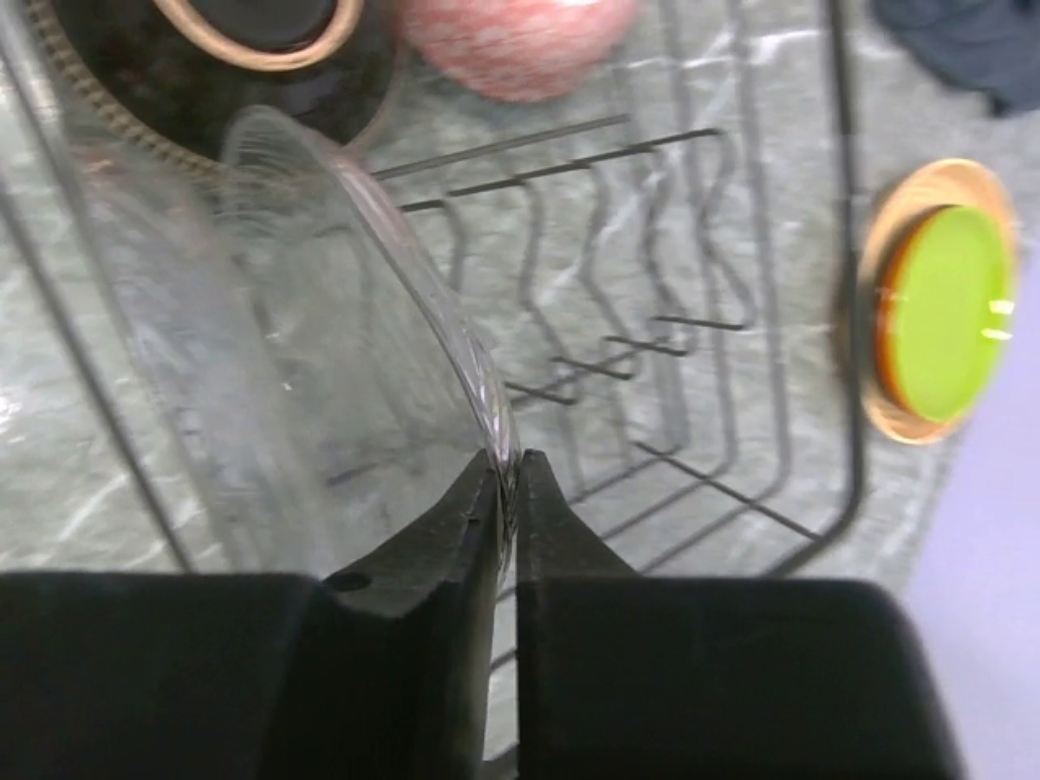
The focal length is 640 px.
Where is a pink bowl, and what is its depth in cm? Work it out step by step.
Pixel: (514, 49)
Opposite edges: (420, 51), (608, 51)
Apparent span = 608 - 420 = 188 px
Actual span ~ 7.3 cm
Distance from the camera = focal length * actual span / apparent span = 640 * 7.3 / 188 = 24.9 cm
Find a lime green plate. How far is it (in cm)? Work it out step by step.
Pixel: (948, 329)
Opposite edges: (937, 419), (963, 206)
Apparent span = sqrt((963 - 937)**2 + (419 - 206)**2) = 215 px
Actual span ~ 15.0 cm
Distance from the camera = focal length * actual span / apparent span = 640 * 15.0 / 215 = 44.7 cm
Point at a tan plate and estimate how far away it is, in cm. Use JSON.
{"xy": [948, 182], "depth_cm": 43.6}
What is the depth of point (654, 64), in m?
0.33
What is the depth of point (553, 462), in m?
0.34
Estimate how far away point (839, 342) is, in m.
0.44
